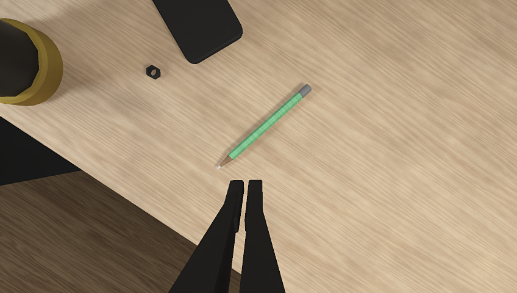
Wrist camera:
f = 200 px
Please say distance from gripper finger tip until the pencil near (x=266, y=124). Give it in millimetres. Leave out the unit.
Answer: 116
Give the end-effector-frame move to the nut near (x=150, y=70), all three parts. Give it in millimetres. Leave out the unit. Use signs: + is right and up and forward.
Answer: [-117, 65, 139]
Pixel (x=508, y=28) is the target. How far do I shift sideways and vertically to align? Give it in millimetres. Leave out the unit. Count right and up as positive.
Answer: [288, 109]
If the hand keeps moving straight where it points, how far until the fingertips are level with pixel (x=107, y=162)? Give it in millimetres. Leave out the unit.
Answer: 110
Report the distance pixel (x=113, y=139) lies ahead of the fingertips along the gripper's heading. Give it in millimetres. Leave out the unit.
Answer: 118
